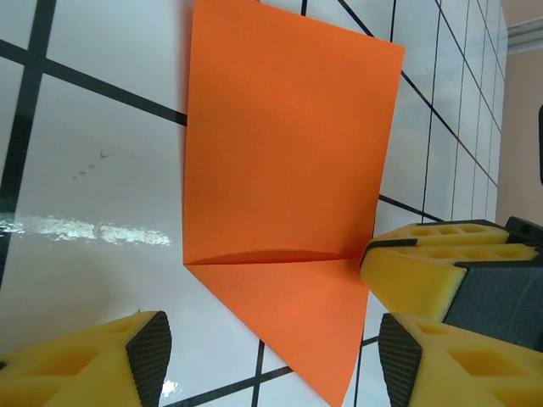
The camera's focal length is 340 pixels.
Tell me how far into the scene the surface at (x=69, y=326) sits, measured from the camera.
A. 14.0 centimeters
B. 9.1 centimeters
B.
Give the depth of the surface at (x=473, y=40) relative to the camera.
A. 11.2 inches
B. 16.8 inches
B.
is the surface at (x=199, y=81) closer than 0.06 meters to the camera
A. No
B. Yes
A.
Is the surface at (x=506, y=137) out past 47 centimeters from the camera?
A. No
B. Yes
B.
